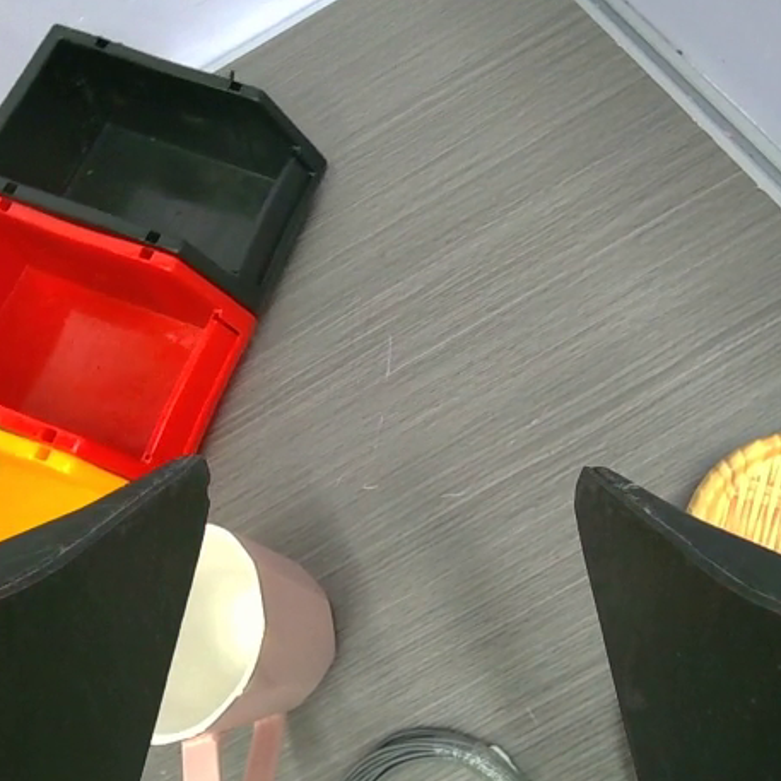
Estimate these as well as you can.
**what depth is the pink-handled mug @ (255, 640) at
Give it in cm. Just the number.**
24.7

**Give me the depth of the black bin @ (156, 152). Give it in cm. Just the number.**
49.8

